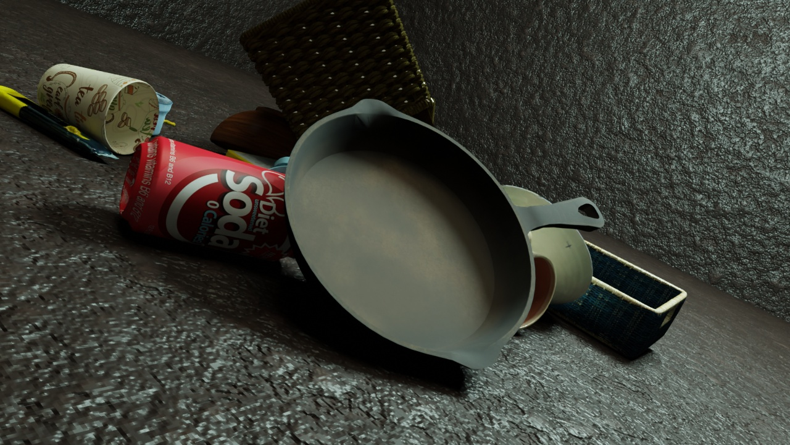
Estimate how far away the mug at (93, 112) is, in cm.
62.6
